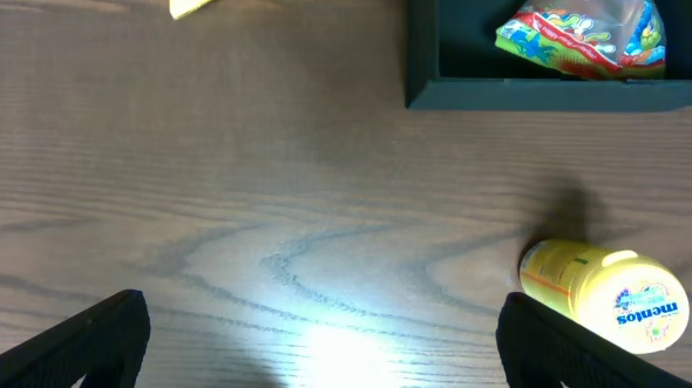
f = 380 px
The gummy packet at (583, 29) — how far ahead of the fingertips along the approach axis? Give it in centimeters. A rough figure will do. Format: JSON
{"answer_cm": 21}
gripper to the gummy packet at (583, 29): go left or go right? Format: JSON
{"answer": "right"}
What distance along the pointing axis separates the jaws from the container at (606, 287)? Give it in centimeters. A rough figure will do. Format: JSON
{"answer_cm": 9}
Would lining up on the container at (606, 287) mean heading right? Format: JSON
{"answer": true}
